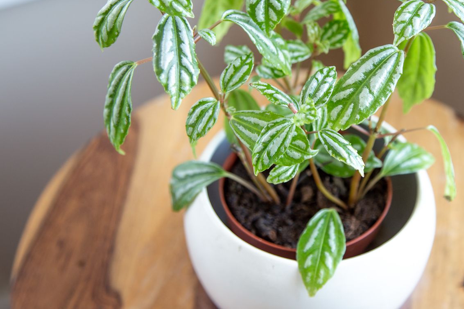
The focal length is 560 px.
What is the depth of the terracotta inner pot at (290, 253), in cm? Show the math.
Opposite edges: (218, 186), (388, 214)
Actual size ≈ 17.0 cm
Size in pixels = √((388 − 218)² + (214 − 186)²) = 172 px
Distance = focal length × actual size / size in pixels = 560 × 17.0 / 172 = 55.3 cm
